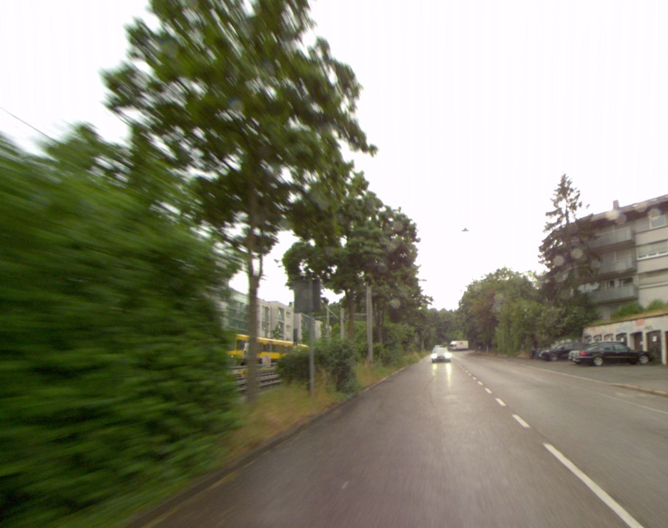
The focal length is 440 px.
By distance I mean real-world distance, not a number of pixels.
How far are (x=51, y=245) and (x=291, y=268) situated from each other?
1438cm

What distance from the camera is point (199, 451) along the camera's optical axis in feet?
19.1

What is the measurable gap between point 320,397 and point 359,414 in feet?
3.37

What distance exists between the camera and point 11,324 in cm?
376

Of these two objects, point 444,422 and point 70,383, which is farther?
point 444,422

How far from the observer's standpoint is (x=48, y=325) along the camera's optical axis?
3958 mm

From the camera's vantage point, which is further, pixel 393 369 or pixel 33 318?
pixel 393 369

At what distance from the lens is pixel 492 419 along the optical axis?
8941 mm

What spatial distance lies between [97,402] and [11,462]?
899 mm

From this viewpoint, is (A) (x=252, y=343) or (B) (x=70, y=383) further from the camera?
(A) (x=252, y=343)

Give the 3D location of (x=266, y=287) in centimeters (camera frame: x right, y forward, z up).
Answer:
(-127, 997, -53)

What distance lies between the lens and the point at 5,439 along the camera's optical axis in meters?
3.73

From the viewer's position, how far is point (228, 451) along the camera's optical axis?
21.5 feet

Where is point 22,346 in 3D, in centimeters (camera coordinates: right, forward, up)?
(-219, 388, -66)

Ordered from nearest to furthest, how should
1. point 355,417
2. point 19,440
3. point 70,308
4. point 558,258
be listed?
point 19,440 < point 70,308 < point 355,417 < point 558,258

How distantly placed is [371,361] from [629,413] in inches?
591

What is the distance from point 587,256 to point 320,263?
3046 centimetres

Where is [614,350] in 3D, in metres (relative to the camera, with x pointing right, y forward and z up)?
(17.15, 23.62, -4.97)

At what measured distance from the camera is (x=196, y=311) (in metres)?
6.20

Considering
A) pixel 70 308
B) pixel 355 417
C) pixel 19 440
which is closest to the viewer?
pixel 19 440

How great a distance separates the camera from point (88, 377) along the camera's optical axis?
4062 mm

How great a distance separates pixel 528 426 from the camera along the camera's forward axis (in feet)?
26.0

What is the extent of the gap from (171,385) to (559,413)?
8434 millimetres
